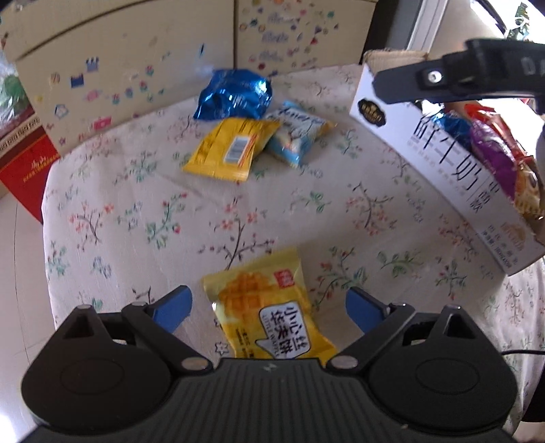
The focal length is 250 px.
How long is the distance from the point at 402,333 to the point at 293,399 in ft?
0.155

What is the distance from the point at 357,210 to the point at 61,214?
0.941 feet

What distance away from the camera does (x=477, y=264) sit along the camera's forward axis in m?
0.189

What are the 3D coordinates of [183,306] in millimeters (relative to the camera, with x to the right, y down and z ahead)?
(-45, 40, 123)

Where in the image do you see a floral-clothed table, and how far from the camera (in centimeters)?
(143, 191), 21.0 centimeters

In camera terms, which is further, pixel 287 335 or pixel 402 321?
pixel 287 335

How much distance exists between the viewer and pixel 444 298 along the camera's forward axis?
17.1cm

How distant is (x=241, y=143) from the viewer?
21.4 cm

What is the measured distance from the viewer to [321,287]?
0.174 m

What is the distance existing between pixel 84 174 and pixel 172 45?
17.9 centimetres

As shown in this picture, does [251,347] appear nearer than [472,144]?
Yes

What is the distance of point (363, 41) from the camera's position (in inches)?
13.80

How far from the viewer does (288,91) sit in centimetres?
31.3

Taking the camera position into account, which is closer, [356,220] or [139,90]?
[356,220]

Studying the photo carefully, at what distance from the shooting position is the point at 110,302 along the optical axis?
0.155 m

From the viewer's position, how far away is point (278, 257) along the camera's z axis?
0.568 feet

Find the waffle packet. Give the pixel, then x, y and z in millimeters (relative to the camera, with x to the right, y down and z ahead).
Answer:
[269,317], at (0, 47, 130)

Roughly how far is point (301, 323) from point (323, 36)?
409 millimetres

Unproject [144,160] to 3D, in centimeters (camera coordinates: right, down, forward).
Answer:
(-12.9, -7.1, 23.3)
